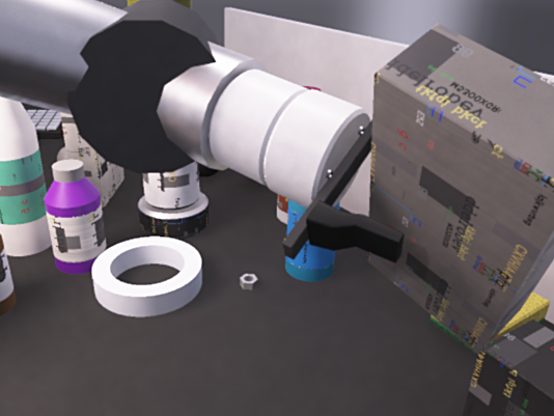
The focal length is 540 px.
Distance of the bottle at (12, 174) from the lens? Maybe 55.5 cm.
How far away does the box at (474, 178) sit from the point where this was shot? That's 21.6 cm.
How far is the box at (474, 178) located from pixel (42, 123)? About 89.4 cm.
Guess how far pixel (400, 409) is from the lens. I'd say 42.6 cm.
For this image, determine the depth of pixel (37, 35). I'd estimate 28.5 cm.
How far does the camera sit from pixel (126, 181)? Close to 78.5 cm.
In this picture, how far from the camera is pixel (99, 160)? That's 67.9 cm.
